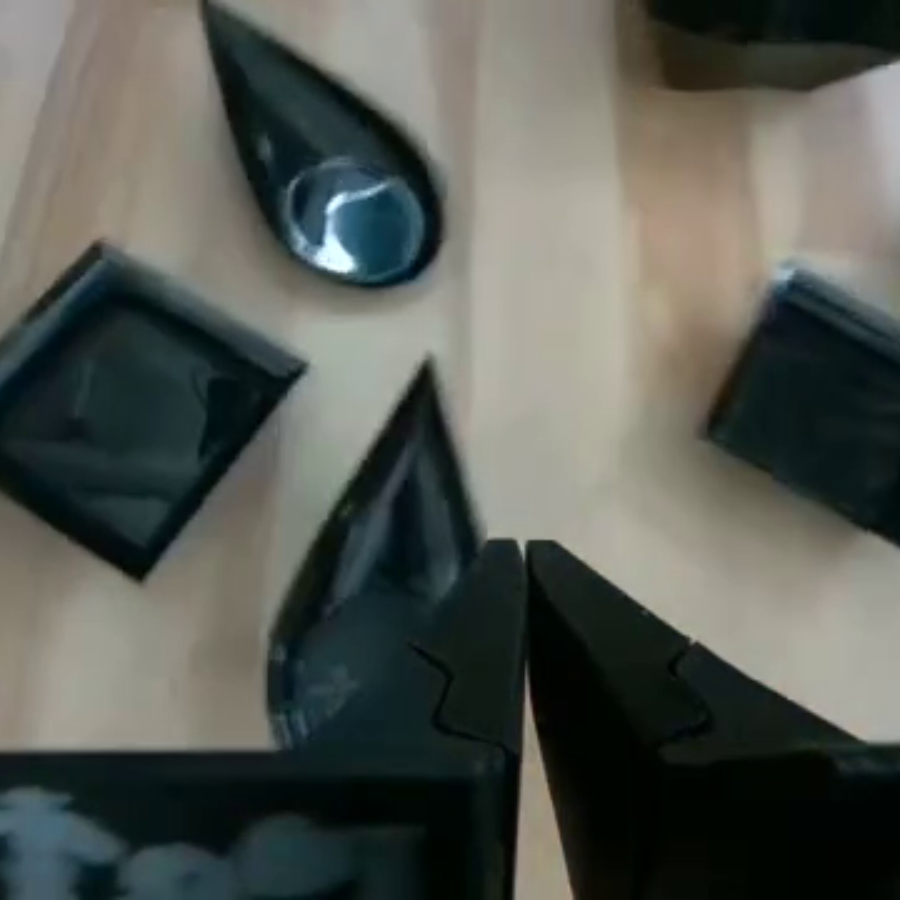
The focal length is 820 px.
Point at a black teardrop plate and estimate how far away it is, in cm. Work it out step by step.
Position in the image: (336, 171)
Opposite edges: (214, 61), (420, 268)
Size in the image = √((420 − 214)² + (268 − 61)²) = 292 px
Physical size ≈ 8.0 cm
Depth = focal length × physical size ÷ size in the image = 820 × 8.0 ÷ 292 = 22.5 cm
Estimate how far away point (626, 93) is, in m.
0.255
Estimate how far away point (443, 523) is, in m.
0.177
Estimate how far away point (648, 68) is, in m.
0.260
